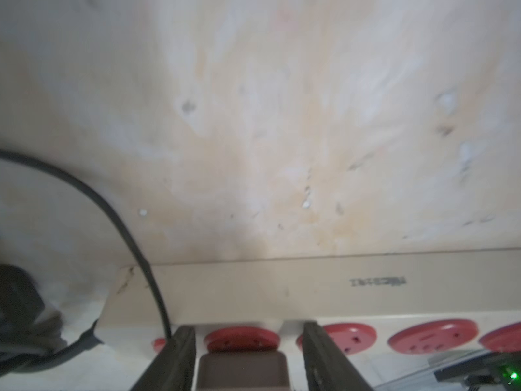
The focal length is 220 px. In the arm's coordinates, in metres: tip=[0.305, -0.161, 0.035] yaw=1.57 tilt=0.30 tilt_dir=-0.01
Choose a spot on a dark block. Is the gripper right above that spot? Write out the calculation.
Dark block: pixel (241, 370)
Where the gripper would land: (243, 332)
Error right in the image ≈ -0.002 m
Error up in the image ≈ -0.010 m
Image right, in the arm's axes = (cos(yaw), sin(yaw)) = (cos(1.57), sin(1.57)) = (0.001, 1.000)
Image up, in the arm's axes = (-sin(yaw), cos(yaw)) = (-1.000, 0.001)
Move = error right × image right + error up × image up = -0.002 × (0.001, 1.000) + (-0.010) × (-1.000, 0.001) = (0.010, -0.002) m
Goal = tip + move = (0.305, -0.161) + (0.010, -0.002) = (0.315, -0.163) m
Distance to move = √(0.010² + (-0.002)²) = 0.010 m
Lined up (within 0.02 m)? 0.010 < 0.02, so yes
